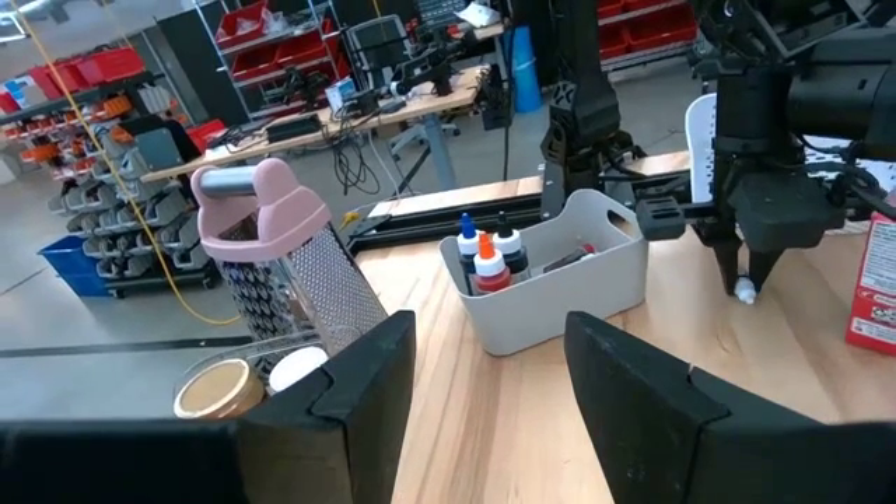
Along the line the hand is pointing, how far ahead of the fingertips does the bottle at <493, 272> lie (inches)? 11.4 in.
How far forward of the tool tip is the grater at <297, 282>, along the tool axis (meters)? 0.249 m.
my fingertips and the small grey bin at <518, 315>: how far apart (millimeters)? 312 mm.
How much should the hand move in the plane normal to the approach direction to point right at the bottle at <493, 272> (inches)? 1.1 in to the right and 3.9 in down.
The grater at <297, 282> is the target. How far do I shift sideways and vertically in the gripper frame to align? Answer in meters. 0.139 m to the left and 0.094 m down.
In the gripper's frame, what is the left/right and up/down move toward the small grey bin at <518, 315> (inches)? 2.0 in to the right and 5.4 in down.
